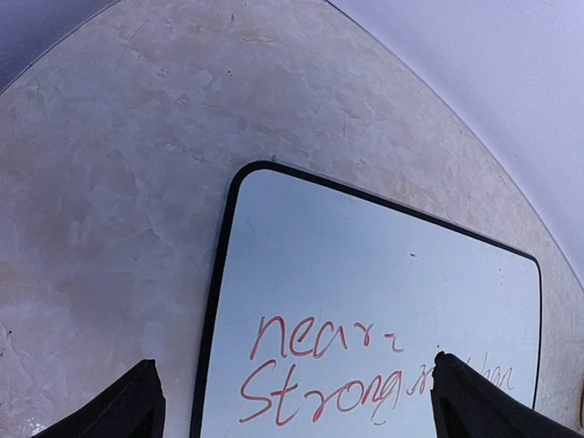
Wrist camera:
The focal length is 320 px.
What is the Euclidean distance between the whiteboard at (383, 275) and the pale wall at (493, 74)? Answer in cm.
Approx. 28.1 cm.
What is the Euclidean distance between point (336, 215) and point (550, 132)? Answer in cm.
Approx. 33.1 cm.
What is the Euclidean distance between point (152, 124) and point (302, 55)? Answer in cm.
Approx. 15.1 cm.
